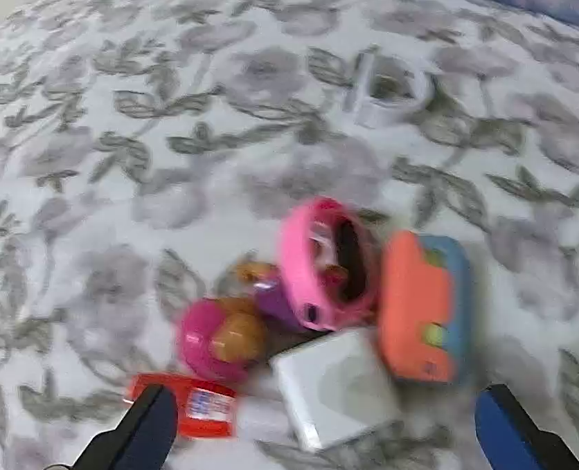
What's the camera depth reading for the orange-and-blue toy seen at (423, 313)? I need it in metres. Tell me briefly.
Estimated at 0.174m.
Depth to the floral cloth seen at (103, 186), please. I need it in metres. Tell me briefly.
Around 0.265m.
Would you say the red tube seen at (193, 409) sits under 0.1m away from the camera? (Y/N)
N
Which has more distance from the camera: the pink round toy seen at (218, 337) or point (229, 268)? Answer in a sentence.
My answer is point (229, 268).
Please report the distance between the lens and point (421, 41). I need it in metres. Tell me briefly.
0.294m or so.
